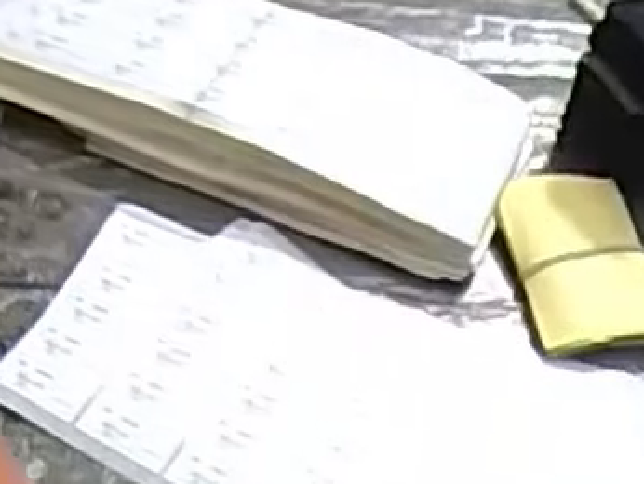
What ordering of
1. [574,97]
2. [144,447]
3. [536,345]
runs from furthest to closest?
[574,97] > [536,345] > [144,447]

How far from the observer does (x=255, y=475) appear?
0.533 metres

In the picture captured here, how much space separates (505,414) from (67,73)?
0.257 m

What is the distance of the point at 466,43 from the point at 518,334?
0.637 ft

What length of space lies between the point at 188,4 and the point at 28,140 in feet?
0.336

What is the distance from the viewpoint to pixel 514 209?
0.618 meters

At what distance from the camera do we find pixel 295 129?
64.2 centimetres

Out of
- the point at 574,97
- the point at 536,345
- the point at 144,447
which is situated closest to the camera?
the point at 144,447

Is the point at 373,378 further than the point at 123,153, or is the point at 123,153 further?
the point at 123,153

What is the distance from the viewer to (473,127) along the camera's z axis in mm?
644

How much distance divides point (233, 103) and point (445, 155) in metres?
0.105

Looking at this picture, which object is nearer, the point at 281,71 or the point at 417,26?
the point at 281,71

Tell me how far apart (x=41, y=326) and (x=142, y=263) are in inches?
2.32

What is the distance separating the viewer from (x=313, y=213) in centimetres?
61.5

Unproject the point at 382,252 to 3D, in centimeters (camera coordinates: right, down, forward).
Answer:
(2.7, 0.5, 61.0)

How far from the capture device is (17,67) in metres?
0.636

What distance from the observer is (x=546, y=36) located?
0.722 m

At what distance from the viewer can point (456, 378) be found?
57.2 cm

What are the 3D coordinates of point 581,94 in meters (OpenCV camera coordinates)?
(0.127, -0.072, 0.663)

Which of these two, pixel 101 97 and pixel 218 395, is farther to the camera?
pixel 101 97

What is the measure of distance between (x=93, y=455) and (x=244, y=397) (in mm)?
66

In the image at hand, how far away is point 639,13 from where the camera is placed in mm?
607

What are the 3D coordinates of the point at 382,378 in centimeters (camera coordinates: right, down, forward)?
(2.6, 5.8, 56.8)
